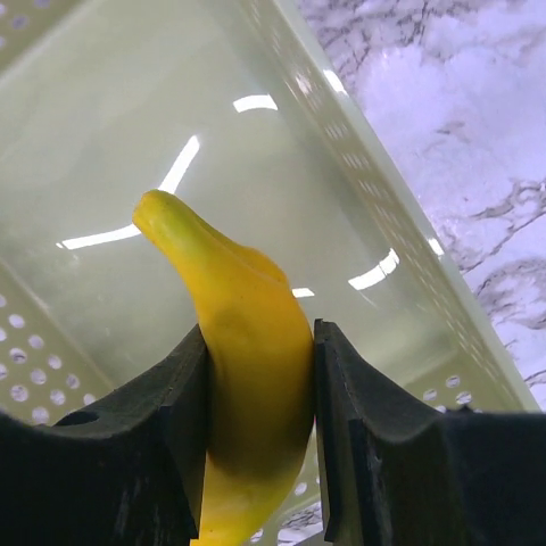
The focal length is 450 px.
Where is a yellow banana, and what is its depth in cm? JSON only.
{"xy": [253, 321], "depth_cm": 11.5}
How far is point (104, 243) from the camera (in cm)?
25.1
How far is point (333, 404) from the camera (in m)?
0.094
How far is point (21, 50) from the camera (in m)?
0.218
